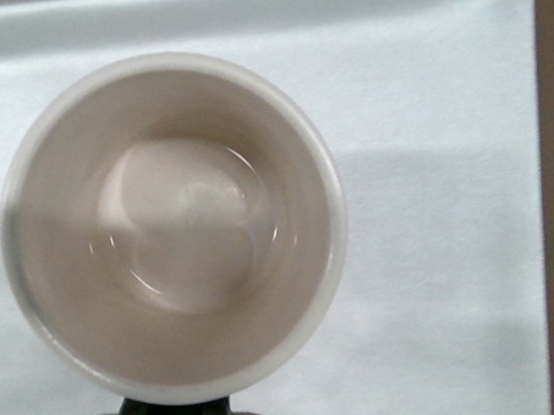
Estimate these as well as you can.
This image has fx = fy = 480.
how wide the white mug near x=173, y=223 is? 10.1 centimeters
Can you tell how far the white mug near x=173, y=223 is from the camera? 20.3 centimeters
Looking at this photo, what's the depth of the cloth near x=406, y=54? 28.6 centimeters
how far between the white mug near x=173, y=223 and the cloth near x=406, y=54 18.9 centimeters
